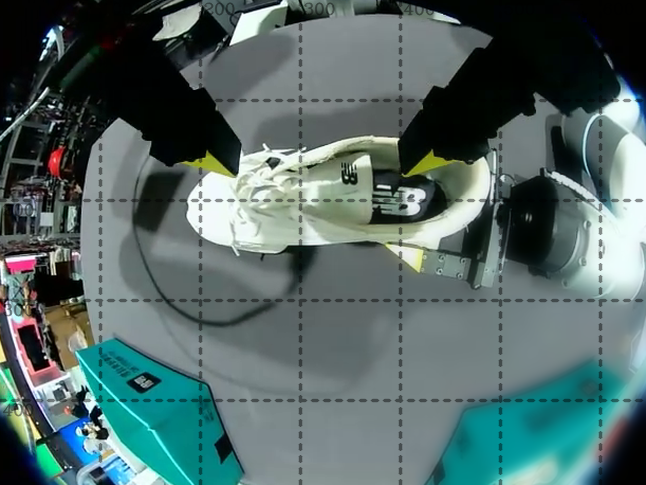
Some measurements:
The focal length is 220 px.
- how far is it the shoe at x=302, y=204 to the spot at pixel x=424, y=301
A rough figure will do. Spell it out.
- one hundred sixty-four millimetres
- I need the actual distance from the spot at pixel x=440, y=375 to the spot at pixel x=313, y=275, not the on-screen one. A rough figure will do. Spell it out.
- two hundred two millimetres
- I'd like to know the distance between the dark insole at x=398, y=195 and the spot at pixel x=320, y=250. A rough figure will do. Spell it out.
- one hundred one millimetres
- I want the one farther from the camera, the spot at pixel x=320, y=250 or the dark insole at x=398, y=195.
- the spot at pixel x=320, y=250
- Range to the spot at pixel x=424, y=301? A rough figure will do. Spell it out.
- two hundred twenty millimetres
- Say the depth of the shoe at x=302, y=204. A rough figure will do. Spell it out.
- one hundred sixty-five millimetres
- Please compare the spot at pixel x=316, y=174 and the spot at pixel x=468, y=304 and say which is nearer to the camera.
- the spot at pixel x=316, y=174
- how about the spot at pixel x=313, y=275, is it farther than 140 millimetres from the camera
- yes
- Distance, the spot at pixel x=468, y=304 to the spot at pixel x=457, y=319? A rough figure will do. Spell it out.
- twenty-two millimetres
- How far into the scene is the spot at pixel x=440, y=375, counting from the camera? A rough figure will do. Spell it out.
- two hundred thirteen millimetres
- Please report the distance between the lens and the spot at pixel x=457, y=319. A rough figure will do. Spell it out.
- two hundred eleven millimetres
